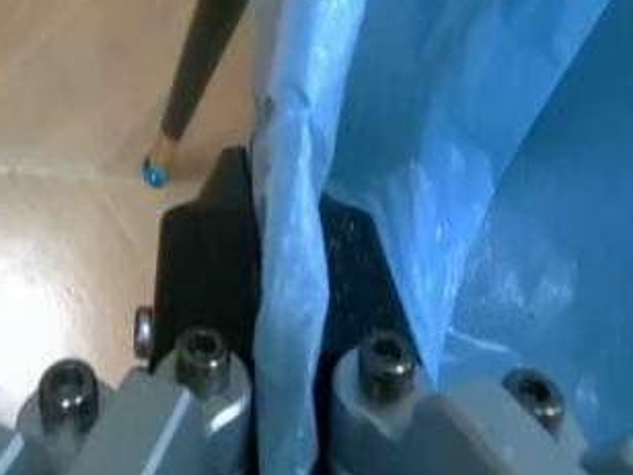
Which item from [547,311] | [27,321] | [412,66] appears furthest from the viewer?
[27,321]

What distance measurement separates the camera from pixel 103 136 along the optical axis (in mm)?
771

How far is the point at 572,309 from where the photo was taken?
0.235 meters

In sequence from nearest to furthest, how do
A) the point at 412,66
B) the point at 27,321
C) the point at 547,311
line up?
the point at 412,66
the point at 547,311
the point at 27,321

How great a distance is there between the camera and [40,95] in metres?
0.753

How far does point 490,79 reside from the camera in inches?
8.54

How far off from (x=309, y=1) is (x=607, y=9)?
0.148 m

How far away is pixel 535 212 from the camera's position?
0.239 meters

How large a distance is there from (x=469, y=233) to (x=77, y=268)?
596mm

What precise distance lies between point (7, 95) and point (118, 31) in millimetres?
149

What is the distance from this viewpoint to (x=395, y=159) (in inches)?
8.82

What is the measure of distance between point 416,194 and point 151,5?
0.668m

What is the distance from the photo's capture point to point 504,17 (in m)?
0.207

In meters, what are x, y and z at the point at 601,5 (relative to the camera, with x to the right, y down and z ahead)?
(0.081, -0.051, 0.206)

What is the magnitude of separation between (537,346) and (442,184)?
0.165ft

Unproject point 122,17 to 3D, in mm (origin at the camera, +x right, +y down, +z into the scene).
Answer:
(-242, -208, 800)

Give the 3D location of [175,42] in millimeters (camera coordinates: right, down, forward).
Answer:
(-177, -186, 818)

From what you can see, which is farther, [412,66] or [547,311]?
[547,311]

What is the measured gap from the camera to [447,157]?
229 millimetres

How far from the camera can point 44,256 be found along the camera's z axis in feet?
2.390

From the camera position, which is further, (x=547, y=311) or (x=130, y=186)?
(x=130, y=186)

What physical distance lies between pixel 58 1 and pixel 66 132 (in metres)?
0.130
